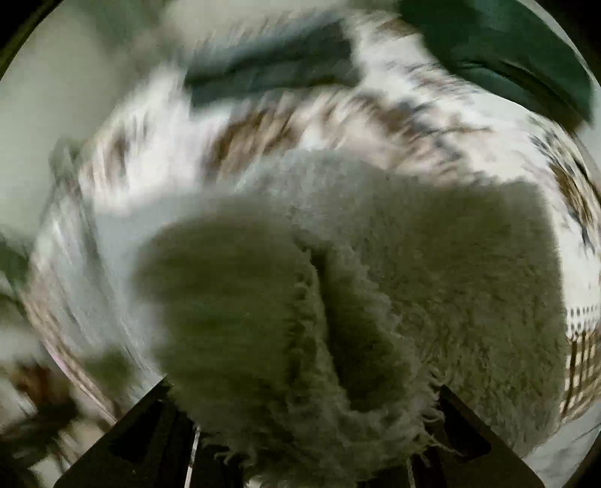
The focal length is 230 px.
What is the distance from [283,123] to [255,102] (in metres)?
0.10

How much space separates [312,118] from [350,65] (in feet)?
0.54

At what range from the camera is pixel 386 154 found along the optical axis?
240 millimetres

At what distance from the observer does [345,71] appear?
0.978ft

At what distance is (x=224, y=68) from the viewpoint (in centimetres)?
29.0

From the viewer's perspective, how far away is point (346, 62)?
0.29 meters

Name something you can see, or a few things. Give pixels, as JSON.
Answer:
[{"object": "pants", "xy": [338, 300]}]

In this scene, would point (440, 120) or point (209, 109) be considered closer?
point (440, 120)

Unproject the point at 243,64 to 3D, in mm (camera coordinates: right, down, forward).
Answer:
(-97, -334, 287)

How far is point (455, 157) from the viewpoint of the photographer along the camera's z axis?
0.23 metres

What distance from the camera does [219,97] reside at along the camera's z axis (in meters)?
0.32

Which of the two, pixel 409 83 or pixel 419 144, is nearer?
pixel 419 144

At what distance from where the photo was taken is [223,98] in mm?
318

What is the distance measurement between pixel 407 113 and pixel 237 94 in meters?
0.28

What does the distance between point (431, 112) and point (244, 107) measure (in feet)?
1.00

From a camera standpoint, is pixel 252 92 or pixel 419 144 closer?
pixel 419 144

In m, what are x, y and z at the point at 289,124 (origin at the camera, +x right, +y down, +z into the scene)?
(-0.013, -0.182, 0.279)

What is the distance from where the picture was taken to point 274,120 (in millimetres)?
287
